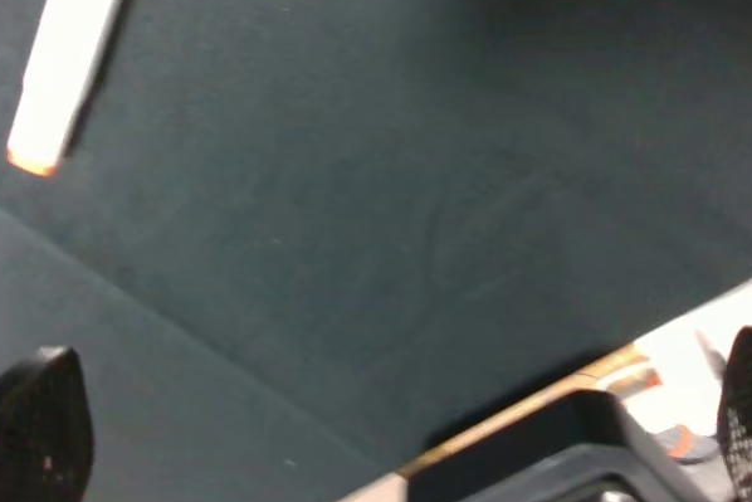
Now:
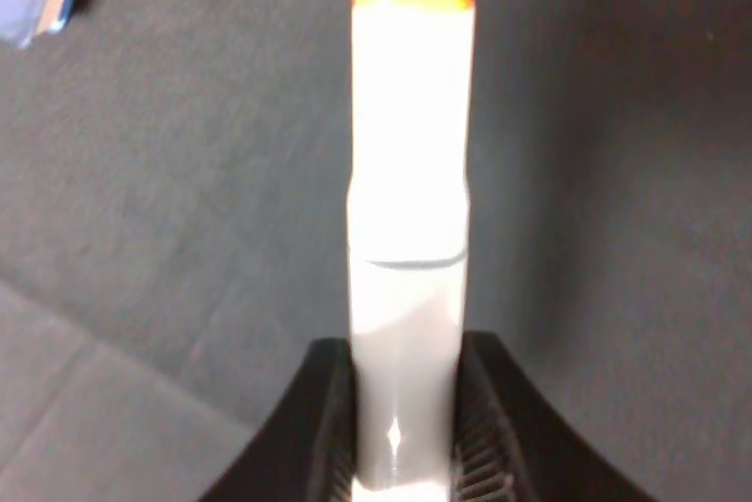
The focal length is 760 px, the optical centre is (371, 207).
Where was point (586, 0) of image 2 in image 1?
out of view
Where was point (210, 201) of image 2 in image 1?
out of view
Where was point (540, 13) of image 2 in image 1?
out of view
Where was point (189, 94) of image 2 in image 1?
out of view
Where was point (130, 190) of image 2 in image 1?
out of view
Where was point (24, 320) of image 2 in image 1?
out of view
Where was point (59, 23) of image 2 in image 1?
out of view
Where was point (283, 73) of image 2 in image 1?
out of view
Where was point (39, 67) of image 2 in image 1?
out of view
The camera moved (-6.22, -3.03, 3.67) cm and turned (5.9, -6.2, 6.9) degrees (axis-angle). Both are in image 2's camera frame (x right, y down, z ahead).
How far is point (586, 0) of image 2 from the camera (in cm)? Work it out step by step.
In image 1: out of view, so can't triangulate
Estimated depth ≈ 17.9 cm
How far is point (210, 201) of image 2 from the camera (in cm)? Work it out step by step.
In image 1: out of view, so can't triangulate
Estimated depth ≈ 21.3 cm
